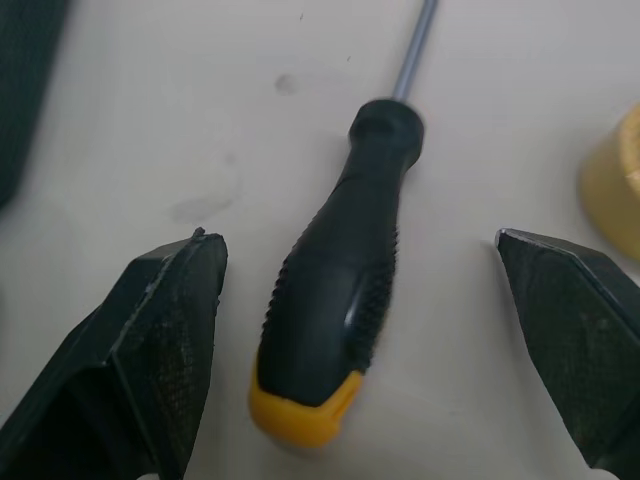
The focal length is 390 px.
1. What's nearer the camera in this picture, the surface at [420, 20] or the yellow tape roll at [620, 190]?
the yellow tape roll at [620, 190]
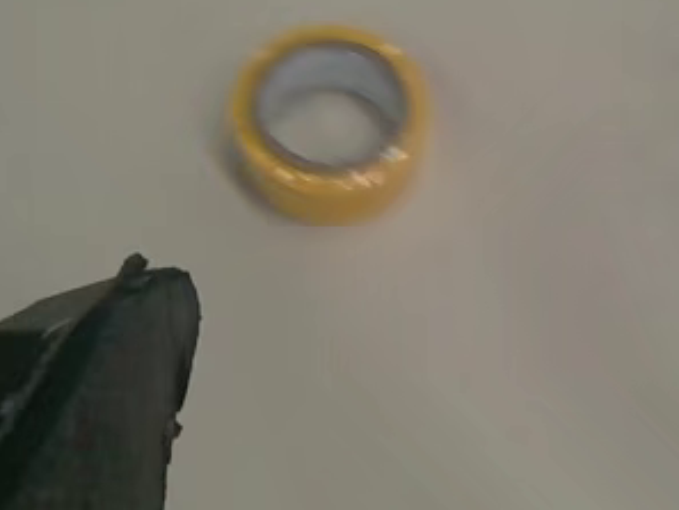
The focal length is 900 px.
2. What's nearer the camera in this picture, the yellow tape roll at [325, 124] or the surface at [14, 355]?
the surface at [14, 355]
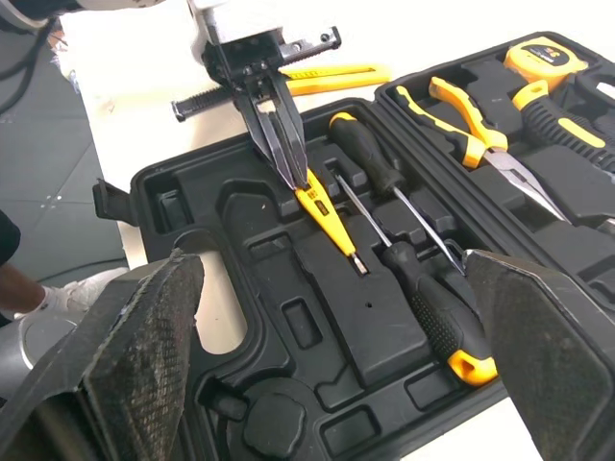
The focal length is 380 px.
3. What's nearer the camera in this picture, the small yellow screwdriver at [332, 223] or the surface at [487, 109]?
the small yellow screwdriver at [332, 223]
